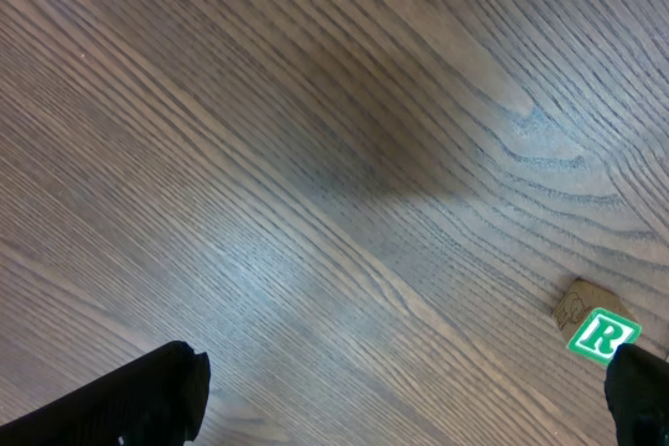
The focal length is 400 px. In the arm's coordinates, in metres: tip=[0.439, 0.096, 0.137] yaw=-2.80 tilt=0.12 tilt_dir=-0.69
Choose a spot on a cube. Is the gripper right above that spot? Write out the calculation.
Cube: pixel (596, 322)
Where the gripper would land: (408, 196)
Gap right in the picture ≈ 0.104 m
Gap up in the picture ≈ -0.058 m
Picture right, in the arm's axes = (cos(yaw), sin(yaw)) = (cos(-2.80), sin(-2.80)) = (-0.942, -0.335)
Picture up, in the arm's axes = (-sin(yaw), cos(yaw)) = (0.335, -0.942)
Move = gap right × picture right + gap up × picture up = 0.104 × (-0.942, -0.335) + (-0.058) × (0.335, -0.942) = (-0.117, 0.020) m
Goal = tip + move = (0.439, 0.096) + (-0.117, 0.020) = (0.322, 0.116) m
Length of the move = √((-0.117)² + 0.020²) = 0.119 m
Lined up (within 0.02 m)? 0.119 ≥ 0.02, so no
